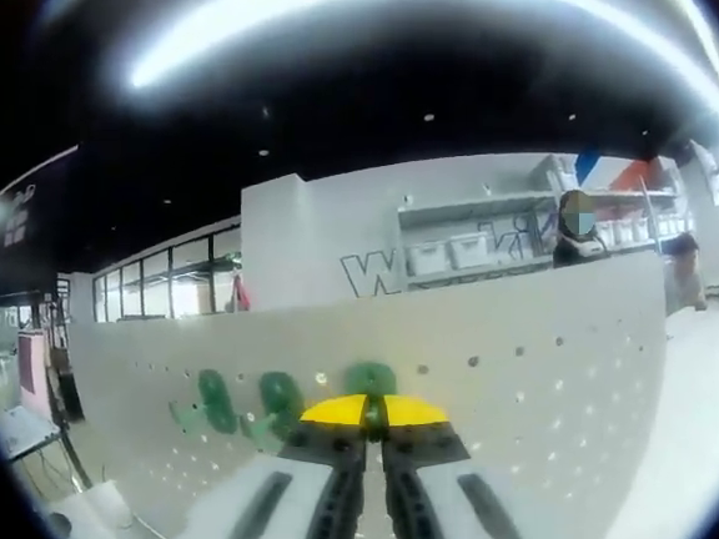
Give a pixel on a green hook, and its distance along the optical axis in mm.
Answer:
[371,377], 120 mm

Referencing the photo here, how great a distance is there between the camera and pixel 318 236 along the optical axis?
9.361 ft

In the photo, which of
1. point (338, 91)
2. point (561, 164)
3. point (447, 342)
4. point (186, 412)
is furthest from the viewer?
point (561, 164)

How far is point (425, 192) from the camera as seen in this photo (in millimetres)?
2662

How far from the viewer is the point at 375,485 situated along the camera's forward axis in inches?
4.18

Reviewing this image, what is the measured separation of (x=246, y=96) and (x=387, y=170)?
1.69 m

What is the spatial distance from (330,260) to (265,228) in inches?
31.63

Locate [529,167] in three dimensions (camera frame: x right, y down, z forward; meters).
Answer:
(1.957, -1.191, 2.427)

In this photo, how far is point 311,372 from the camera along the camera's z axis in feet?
0.41

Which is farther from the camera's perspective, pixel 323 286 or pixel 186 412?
pixel 323 286

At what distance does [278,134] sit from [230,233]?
2.04 m

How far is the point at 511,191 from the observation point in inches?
96.82

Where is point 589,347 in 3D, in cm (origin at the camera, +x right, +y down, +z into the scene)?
(12.7, 4.4, 10.0)

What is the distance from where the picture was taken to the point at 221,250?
3.65 m

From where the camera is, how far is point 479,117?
2082 mm

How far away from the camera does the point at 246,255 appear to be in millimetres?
2746

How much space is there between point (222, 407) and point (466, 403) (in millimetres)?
142

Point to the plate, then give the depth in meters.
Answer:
(554,377), 0.103 meters

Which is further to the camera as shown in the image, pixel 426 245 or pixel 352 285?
pixel 352 285
